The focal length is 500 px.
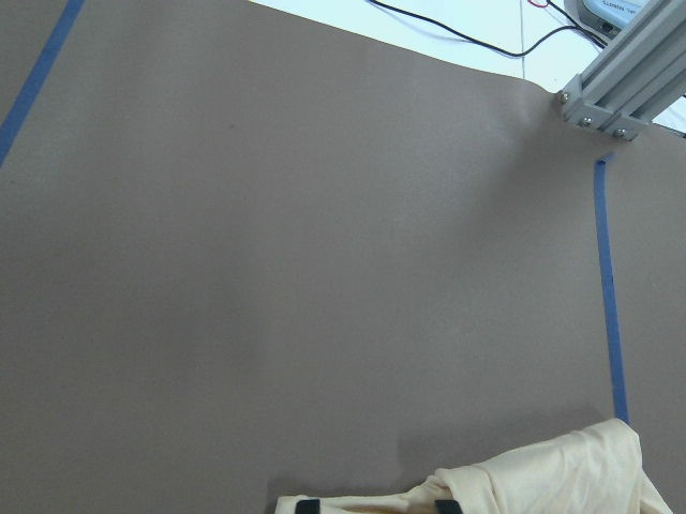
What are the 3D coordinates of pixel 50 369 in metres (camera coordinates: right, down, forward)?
(-0.144, 0.054, 0.245)

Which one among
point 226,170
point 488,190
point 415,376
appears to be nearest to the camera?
point 415,376

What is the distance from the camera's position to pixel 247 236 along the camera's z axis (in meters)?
0.299

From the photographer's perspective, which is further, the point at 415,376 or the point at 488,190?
the point at 488,190

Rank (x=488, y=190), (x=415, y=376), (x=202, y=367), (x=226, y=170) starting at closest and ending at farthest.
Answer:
(x=202, y=367) < (x=415, y=376) < (x=226, y=170) < (x=488, y=190)

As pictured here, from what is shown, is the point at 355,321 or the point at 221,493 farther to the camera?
the point at 355,321

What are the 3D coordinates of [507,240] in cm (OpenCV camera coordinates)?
(11.4, -1.4, 34.7)

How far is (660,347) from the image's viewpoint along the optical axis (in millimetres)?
345

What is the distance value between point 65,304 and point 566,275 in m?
0.313

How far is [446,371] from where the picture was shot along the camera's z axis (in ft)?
0.975

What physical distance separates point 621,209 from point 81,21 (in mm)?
411

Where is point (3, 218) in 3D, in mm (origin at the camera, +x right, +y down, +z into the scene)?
(-183, -22, 267)

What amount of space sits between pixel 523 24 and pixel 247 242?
0.510 m

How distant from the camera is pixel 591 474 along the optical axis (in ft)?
0.948

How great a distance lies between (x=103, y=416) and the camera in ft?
0.796

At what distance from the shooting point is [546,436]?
29.8 cm

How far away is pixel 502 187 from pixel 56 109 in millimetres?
299

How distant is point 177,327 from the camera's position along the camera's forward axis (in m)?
0.268

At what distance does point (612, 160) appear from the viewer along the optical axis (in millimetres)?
406

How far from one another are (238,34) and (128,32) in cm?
7.4

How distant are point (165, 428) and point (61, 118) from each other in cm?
19.4

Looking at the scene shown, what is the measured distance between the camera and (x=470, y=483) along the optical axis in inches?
10.37

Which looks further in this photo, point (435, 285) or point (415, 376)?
point (435, 285)
